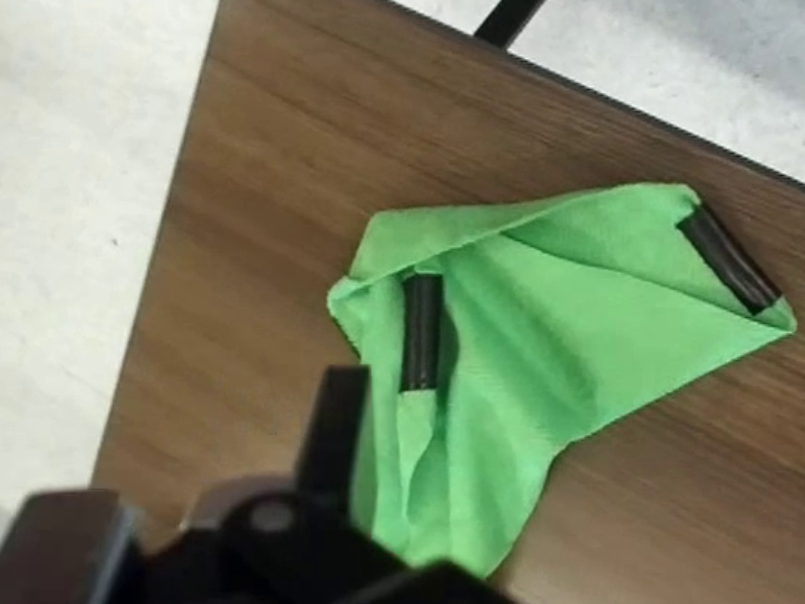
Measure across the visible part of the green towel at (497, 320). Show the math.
Real span ≈ 12.6 cm
Edge pixels: (410, 211), (588, 434)
Apparent span = √((588 - 410)² + (434 - 211)²) = 285 px
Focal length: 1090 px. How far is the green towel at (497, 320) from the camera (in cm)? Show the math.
Distance from the camera = focal length · real span / apparent span = 1090 · 12.6 / 285 = 48.2 cm
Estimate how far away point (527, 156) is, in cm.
45.9
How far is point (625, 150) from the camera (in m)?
0.44
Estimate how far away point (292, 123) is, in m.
0.49
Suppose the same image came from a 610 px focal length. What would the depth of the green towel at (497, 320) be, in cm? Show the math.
Distance from the camera = focal length · real span / apparent span = 610 · 12.6 / 285 = 27.0 cm
